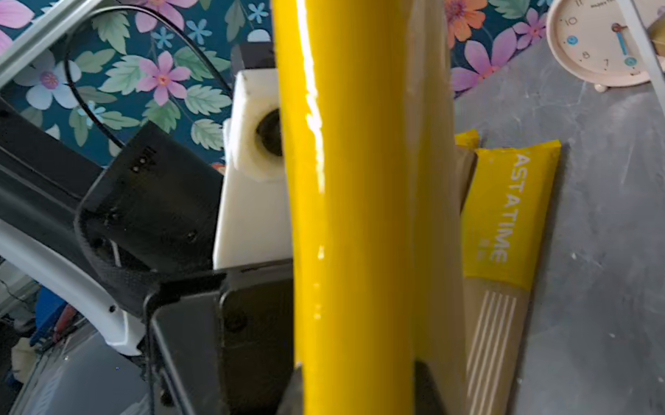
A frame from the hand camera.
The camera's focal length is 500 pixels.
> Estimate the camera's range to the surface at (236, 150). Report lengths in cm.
About 16.8 cm from the camera.
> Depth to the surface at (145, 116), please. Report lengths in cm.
Approximately 72.7 cm.
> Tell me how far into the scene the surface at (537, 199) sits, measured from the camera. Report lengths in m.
Looks like 0.448 m.
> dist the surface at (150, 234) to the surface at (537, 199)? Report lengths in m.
They're about 0.336 m apart.
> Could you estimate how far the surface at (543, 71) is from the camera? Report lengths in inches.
The camera is 22.6 in from the surface at (543, 71).
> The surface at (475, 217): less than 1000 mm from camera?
yes
